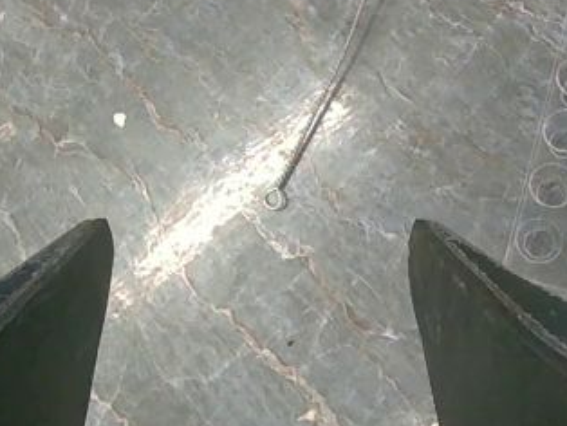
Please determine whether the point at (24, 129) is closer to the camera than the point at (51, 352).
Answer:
No.
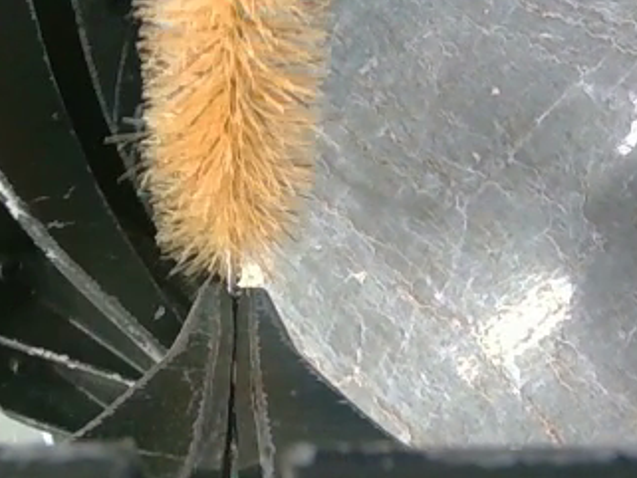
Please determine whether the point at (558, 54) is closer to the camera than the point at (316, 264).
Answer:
Yes.
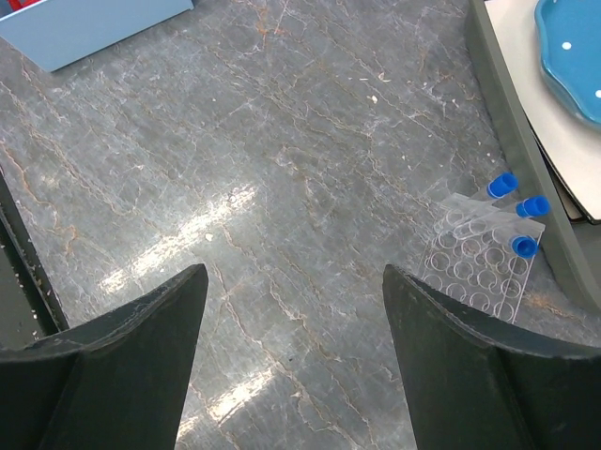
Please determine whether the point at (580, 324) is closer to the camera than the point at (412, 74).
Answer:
Yes.
